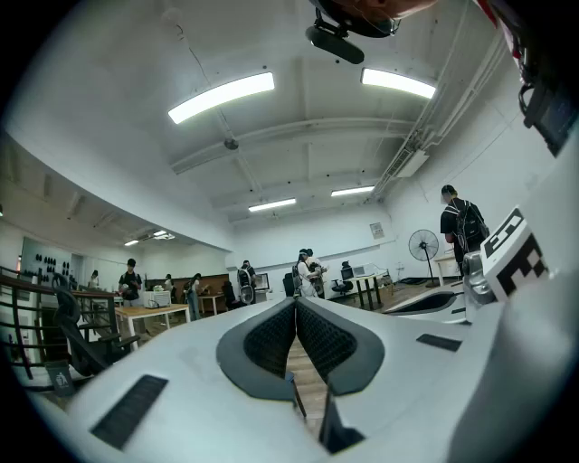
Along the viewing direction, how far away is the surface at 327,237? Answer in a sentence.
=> Seen from the camera, the surface at 327,237 lies at a depth of 4.38 metres.
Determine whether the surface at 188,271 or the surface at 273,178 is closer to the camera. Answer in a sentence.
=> Between the surface at 188,271 and the surface at 273,178, the one closer to the camera is the surface at 273,178.
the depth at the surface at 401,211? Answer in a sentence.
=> From where the picture was taken, the surface at 401,211 is about 3.70 metres away.
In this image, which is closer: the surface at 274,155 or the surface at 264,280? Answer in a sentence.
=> In the comparison between the surface at 274,155 and the surface at 264,280, the closer to the camera is the surface at 274,155.
